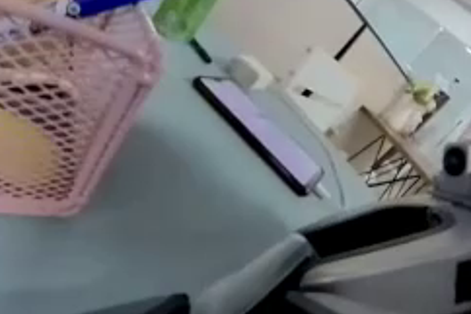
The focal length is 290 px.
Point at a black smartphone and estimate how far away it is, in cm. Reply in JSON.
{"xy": [236, 108], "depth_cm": 28.7}
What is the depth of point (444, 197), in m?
0.156
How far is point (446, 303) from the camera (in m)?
0.092
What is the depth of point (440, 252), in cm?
9.9
